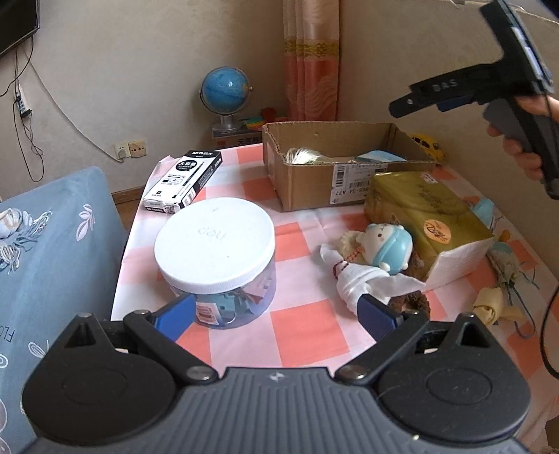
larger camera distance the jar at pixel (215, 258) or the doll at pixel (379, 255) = doll
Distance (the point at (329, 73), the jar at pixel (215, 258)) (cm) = 85.4
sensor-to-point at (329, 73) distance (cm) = 76.6
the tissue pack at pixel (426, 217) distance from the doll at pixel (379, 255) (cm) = 6.6
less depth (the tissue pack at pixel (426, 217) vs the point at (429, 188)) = tissue pack at pixel (426, 217)
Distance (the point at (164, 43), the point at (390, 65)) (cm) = 95.2
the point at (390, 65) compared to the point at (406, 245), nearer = point at (406, 245)
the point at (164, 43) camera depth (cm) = 84.9
